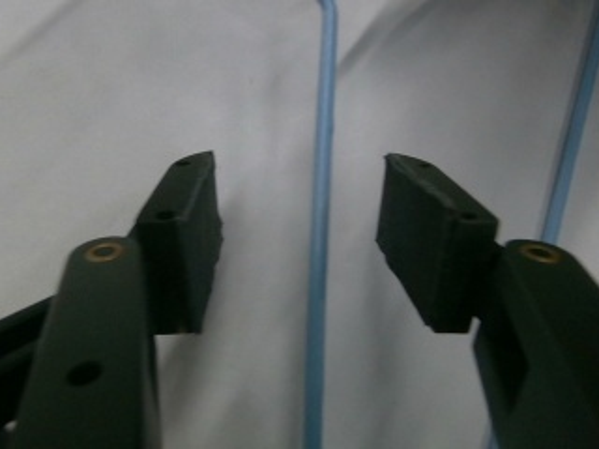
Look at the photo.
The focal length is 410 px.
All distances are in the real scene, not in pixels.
The straight-line distance between the spot at <270, 401> and the spot at <152, 73> is 107 millimeters.
Seen from the camera, the spot at <152, 73> lies at a depth of 131 millimeters.
Along the optical axis, the spot at <478, 86> is offset behind the spot at <203, 356> by 48 millimeters.
The depth of the spot at <219, 43> is 139 millimeters.
In this image, the depth of the spot at <571, 386> is roughly 54 millimeters.
Looking through the camera, the spot at <324, 290> is about 120 millimeters away.
